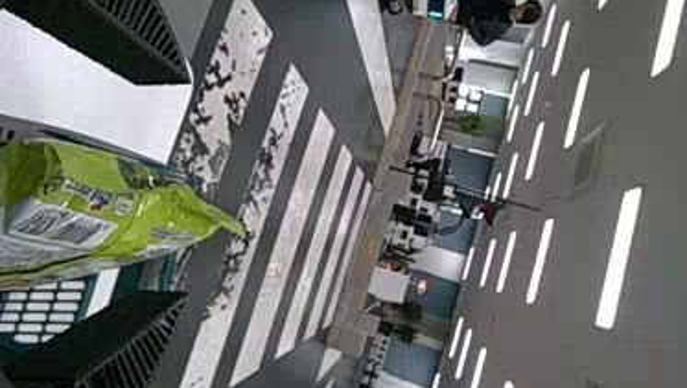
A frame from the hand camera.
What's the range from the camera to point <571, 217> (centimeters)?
Approximately 510.3 centimeters.
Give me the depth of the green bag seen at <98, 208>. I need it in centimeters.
Approximately 18.9 centimeters.
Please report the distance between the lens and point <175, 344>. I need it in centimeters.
Approximately 208.5 centimeters.
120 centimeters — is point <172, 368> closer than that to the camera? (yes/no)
No.
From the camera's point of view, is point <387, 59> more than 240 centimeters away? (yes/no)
Yes.
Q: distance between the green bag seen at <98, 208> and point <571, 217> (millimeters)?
Approximately 5761 millimeters.
